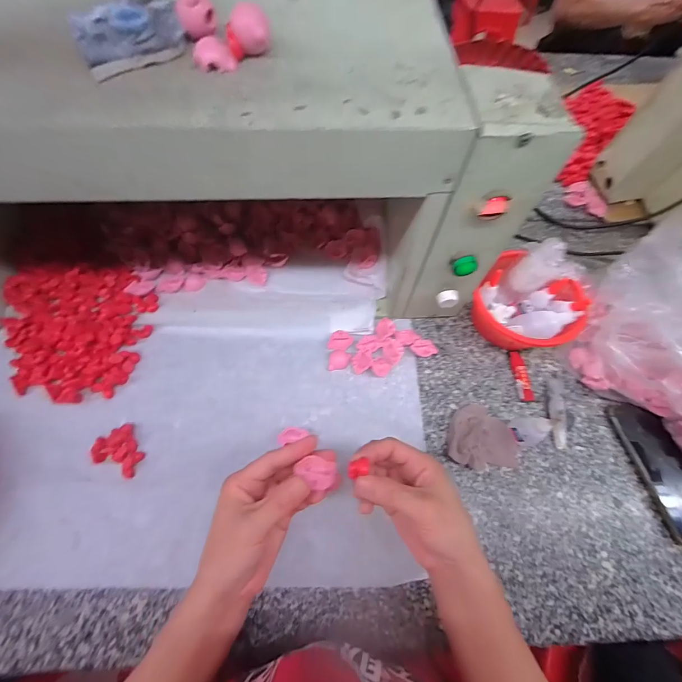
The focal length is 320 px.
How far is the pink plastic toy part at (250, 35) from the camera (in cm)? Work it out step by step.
Opposite edges: (241, 2), (241, 60)
Actual span ≈ 4.4 cm
Apparent span = 60 − 2 = 58 px
Depth = focal length × actual span / apparent span = 320 × 4.4 / 58 = 24.3 cm
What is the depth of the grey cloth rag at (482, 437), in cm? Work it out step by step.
Opposite edges: (446, 442), (518, 443)
Actual span ≈ 9.1 cm
Apparent span = √((518 − 446)² + (443 − 442)²) = 72 px
Depth = focal length × actual span / apparent span = 320 × 9.1 / 72 = 40.4 cm
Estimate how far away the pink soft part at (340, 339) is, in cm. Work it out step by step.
Opposite edges: (328, 341), (353, 341)
Actual span ≈ 3.6 cm
Apparent span = 353 − 328 = 25 px
Depth = focal length × actual span / apparent span = 320 × 3.6 / 25 = 46.1 cm
